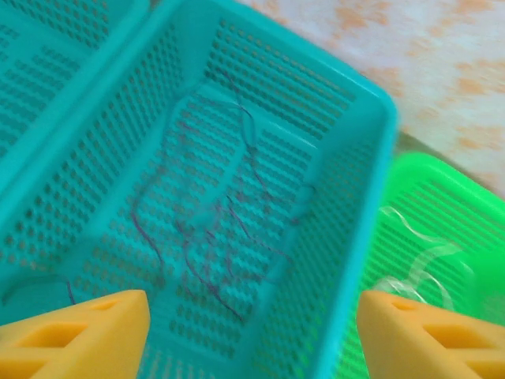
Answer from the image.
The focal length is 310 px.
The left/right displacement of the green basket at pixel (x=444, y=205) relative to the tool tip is 0.220 metres right.
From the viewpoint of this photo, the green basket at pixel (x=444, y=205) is 0.353 metres away.
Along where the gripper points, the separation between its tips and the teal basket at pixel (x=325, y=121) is 0.302 metres.
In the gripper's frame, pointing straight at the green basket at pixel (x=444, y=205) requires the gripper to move down.
